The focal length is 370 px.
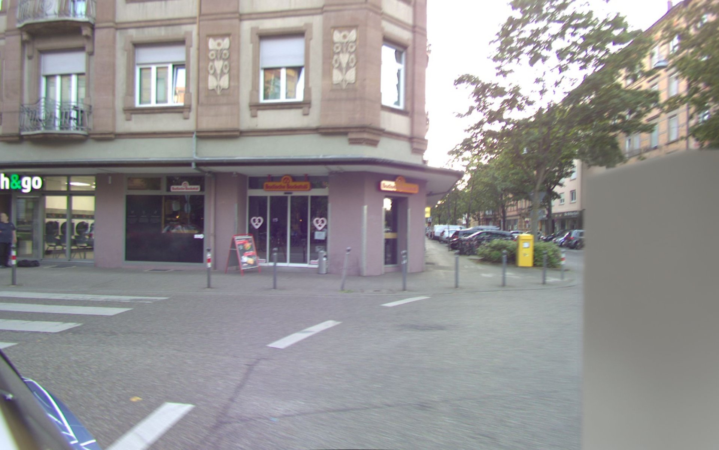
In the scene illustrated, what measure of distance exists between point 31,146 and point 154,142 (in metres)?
4.62

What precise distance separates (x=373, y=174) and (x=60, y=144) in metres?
10.5

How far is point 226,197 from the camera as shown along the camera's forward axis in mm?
11380

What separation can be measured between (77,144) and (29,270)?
4102mm

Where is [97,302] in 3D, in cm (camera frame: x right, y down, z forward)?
(-480, 143, 700)

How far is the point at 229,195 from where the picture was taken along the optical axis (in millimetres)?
11389

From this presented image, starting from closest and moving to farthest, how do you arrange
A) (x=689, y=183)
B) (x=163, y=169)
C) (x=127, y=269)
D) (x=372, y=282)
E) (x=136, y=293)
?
(x=136, y=293)
(x=372, y=282)
(x=163, y=169)
(x=127, y=269)
(x=689, y=183)

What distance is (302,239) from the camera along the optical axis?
15643 millimetres

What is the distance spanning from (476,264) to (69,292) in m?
13.3

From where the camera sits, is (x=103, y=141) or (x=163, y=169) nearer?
(x=163, y=169)

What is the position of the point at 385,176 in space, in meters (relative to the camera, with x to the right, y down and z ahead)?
(0.95, -1.38, 11.26)

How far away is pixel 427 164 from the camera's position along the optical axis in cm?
1057

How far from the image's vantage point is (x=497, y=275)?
1184 cm

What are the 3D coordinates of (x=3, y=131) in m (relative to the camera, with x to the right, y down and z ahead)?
(-11.82, -3.01, 12.62)

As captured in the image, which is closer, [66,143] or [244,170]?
[244,170]

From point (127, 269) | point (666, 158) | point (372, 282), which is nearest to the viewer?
point (372, 282)

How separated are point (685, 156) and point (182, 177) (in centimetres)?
3459

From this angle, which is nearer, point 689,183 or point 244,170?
point 244,170

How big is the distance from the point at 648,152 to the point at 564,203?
18576mm

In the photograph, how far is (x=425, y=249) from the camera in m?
12.3

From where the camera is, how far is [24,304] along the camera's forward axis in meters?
6.79

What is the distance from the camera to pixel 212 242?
1139cm

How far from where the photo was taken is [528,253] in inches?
569
